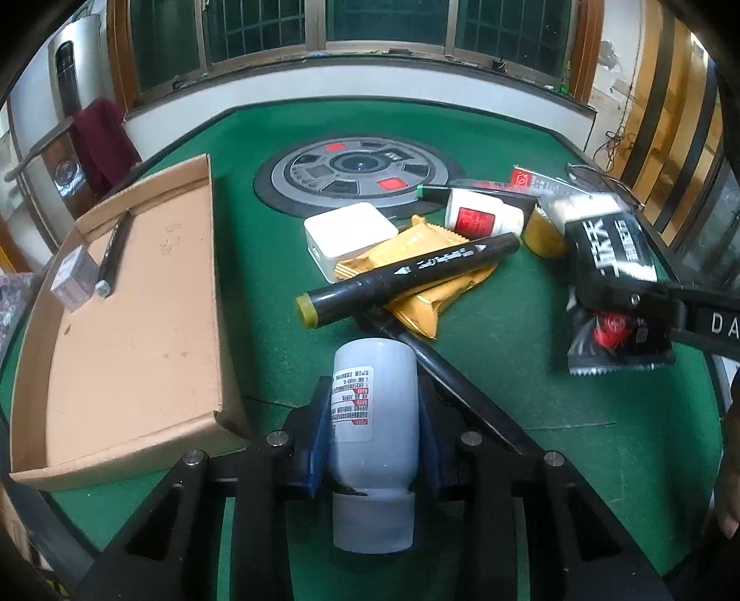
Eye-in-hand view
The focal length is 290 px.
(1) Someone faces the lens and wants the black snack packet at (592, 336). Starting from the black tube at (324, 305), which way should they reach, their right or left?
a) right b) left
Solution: b
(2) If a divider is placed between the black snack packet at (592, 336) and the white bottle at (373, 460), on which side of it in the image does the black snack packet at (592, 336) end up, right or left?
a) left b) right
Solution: b
